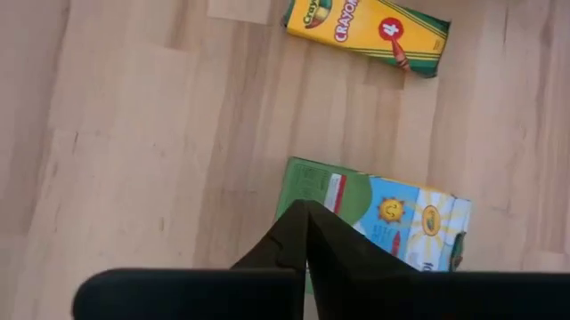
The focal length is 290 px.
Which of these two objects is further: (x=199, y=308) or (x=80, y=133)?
(x=80, y=133)

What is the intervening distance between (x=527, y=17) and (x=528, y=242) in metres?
0.149

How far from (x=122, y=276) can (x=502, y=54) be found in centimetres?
24.4

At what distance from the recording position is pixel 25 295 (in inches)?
7.35

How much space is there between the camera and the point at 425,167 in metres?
0.188

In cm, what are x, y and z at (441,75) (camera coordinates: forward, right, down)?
(19.0, 10.6, -5.8)

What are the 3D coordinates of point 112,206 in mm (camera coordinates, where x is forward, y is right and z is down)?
(189, -112, 30)

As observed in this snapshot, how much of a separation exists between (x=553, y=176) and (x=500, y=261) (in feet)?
0.216

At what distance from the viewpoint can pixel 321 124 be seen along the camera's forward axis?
7.48 inches

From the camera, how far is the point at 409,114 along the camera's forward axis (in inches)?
7.46

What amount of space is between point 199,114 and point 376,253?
15.6cm

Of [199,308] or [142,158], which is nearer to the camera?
[199,308]

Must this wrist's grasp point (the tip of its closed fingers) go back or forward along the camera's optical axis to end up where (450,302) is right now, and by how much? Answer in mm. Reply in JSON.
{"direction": "back", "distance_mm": 75}

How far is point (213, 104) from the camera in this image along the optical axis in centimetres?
19.1

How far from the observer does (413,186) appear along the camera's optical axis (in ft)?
0.528

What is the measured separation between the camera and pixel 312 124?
19.0cm

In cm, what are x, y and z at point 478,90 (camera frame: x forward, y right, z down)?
(19.0, 13.1, -4.7)

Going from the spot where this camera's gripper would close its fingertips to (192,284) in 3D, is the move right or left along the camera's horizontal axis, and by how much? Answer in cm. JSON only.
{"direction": "left", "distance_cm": 2.1}

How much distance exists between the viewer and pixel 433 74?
7.11 inches

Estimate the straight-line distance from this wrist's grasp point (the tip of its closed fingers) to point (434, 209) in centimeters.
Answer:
9.1

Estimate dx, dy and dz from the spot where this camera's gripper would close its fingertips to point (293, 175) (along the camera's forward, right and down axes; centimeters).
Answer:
(5.2, -0.4, -1.1)

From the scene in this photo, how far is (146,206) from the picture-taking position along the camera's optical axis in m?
0.189

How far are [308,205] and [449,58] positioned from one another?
16.2 centimetres

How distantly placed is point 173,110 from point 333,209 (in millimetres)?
122
